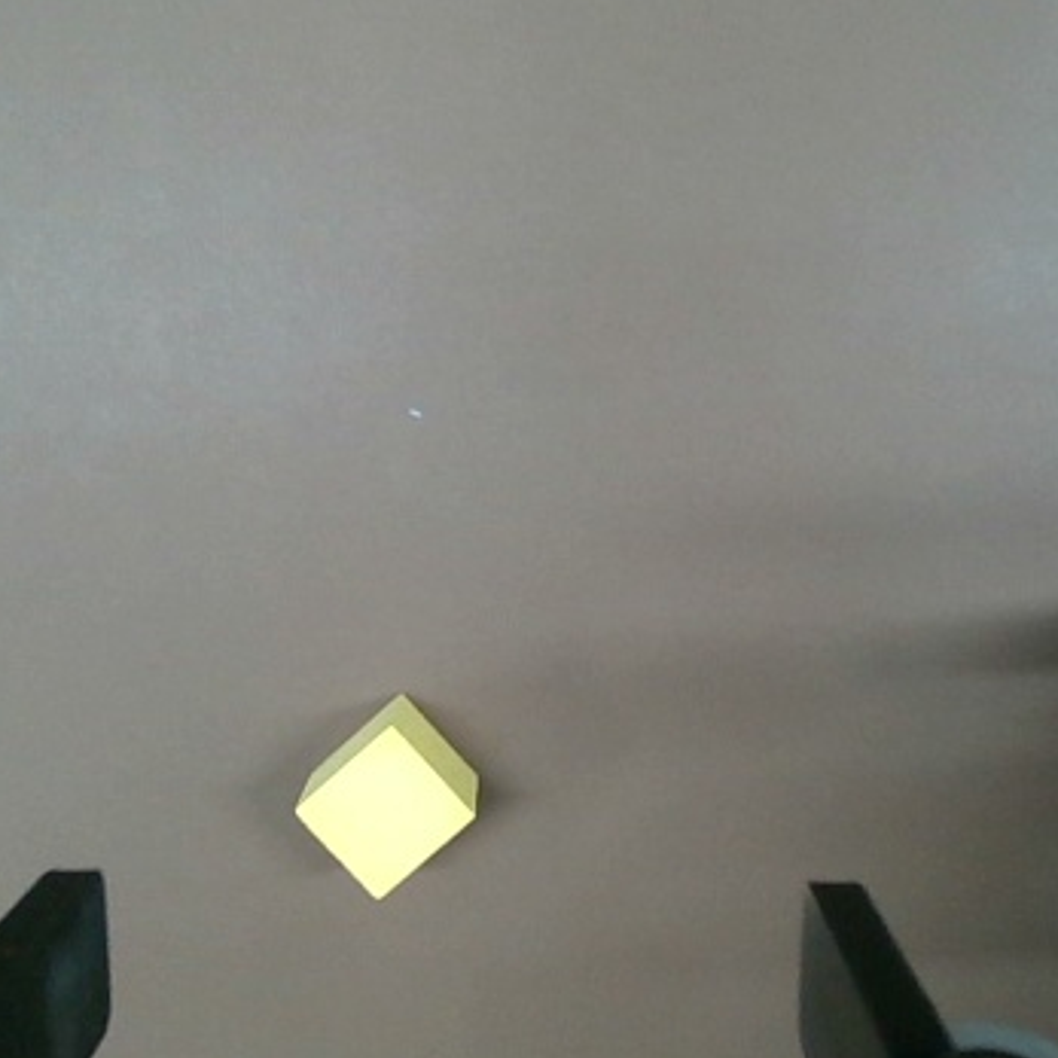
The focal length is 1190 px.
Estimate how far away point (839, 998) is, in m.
0.13
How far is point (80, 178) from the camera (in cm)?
58.8
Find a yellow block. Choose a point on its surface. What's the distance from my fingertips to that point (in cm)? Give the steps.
Where the fingertips would meet: at (456, 941), depth ≈ 16.4 cm
Yellow block: at (388, 800), depth ≈ 56.0 cm
Ahead = object depth − fingertip depth = 56.0 − 16.4 = 39.6 cm
Right of the fingertips ≈ -5.7 cm
Down from the fingertips ≈ 8.3 cm
Total distance = √(ahead² + right² + down²) = √(39.6² + (-5.7)² + 8.3²) = 40.9 cm
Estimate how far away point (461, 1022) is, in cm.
63.4
